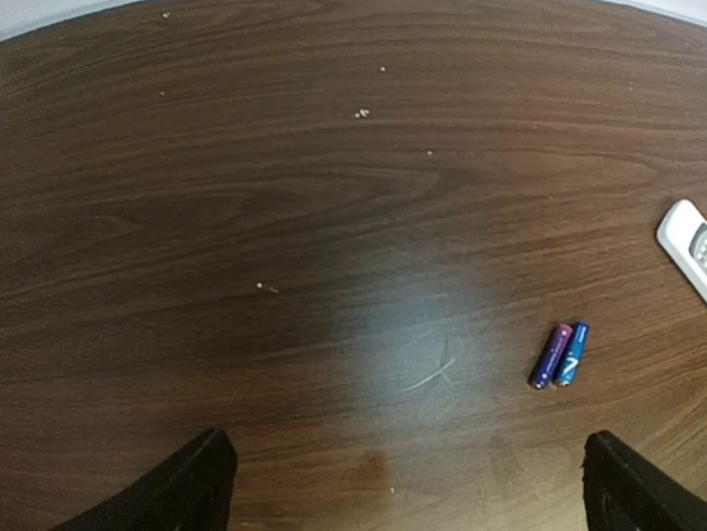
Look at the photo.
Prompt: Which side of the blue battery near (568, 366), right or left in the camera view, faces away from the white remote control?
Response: Left

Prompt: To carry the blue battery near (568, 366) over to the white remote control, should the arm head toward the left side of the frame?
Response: No

